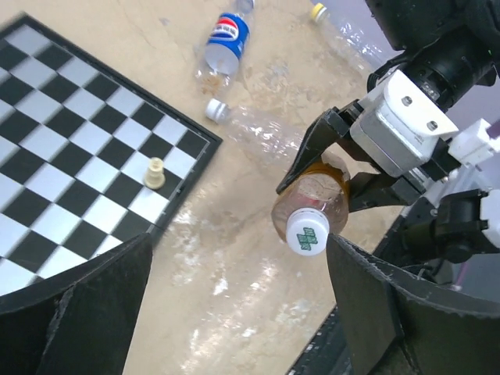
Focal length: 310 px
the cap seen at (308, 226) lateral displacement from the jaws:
Right by 4.5 cm.
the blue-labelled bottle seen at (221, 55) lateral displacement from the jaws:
Left by 4.1 cm.
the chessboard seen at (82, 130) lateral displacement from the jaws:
Left by 20.8 cm.
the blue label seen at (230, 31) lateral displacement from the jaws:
Left by 2.8 cm.
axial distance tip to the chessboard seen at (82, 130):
23.0 cm.
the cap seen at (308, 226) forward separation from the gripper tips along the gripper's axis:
4.0 cm.
